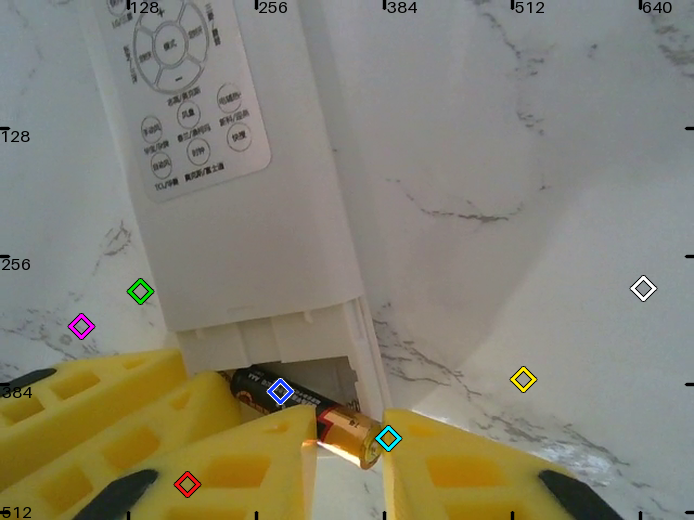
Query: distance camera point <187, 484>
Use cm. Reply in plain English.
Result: It's 6.0 cm away.
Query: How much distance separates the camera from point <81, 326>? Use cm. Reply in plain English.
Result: The depth is 14.4 cm.
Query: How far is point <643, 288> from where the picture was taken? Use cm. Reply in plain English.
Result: Close to 8.8 cm.
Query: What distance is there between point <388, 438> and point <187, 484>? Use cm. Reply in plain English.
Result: About 3.6 cm.
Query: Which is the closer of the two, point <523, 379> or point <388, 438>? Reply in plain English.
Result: Point <388, 438>, I think.
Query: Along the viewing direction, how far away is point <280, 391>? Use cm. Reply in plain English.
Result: Close to 10.5 cm.
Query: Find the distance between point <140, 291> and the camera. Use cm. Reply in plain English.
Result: 13.3 cm or so.
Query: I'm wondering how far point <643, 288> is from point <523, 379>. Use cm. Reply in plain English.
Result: About 3.2 cm, straight-line.
